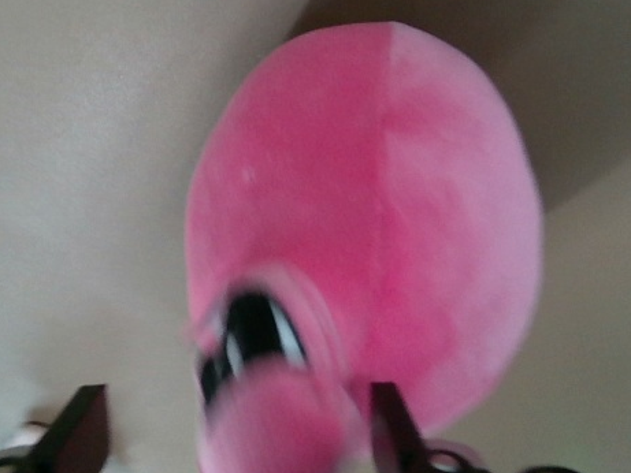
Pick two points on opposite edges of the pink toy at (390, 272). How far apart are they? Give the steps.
Physical span ≈ 13.4 cm
Endpoints: (189, 285), (539, 264)
Apparent span = √((539 - 189)² + (285 - 264)²) = 351 px
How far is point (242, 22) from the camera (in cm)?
24.7
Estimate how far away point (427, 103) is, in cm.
18.1
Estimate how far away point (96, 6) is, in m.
0.25
